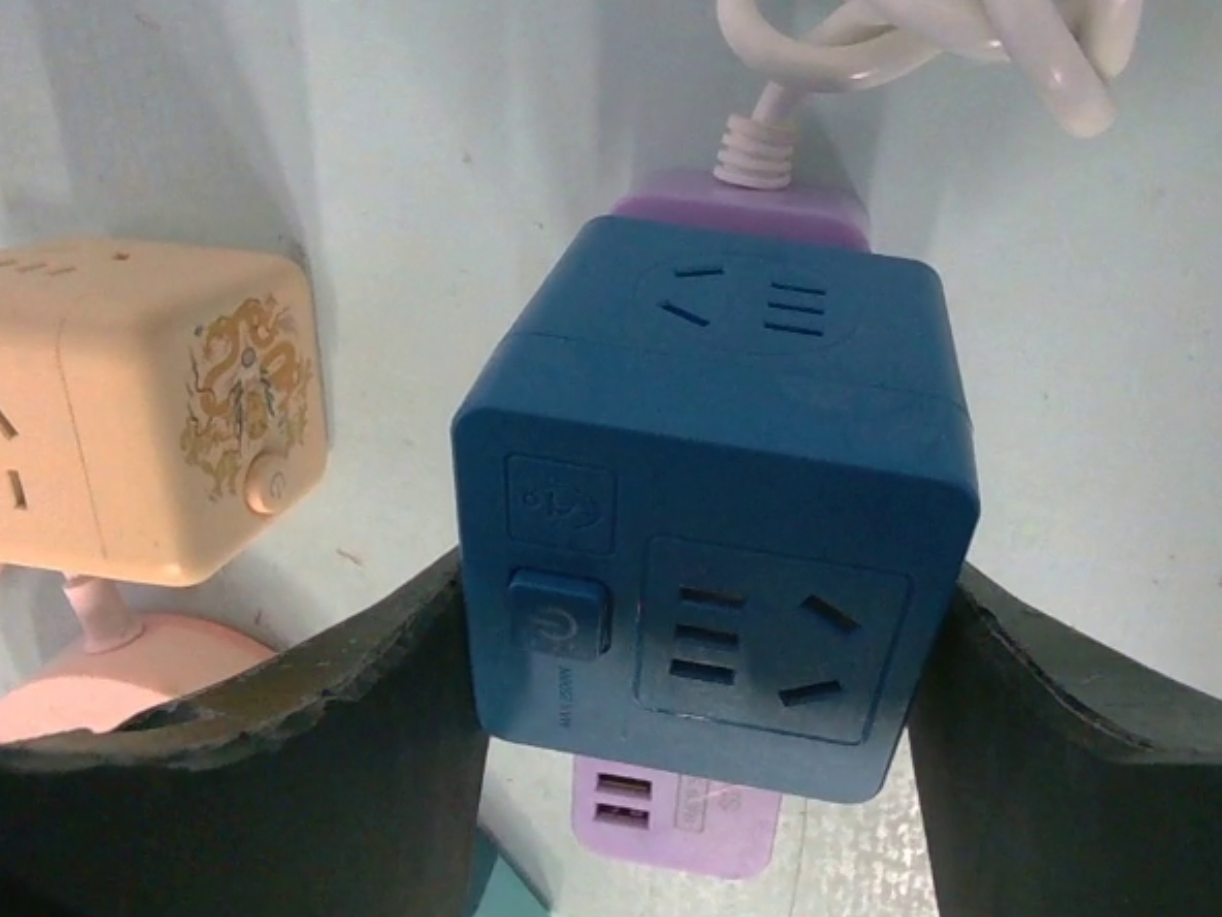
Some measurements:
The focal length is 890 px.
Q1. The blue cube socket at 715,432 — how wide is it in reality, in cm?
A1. 5.9 cm

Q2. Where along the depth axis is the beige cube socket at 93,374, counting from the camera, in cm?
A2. 13.8 cm

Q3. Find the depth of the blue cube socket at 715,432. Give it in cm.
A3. 9.9 cm

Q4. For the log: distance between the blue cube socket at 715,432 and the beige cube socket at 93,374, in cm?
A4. 10.5 cm

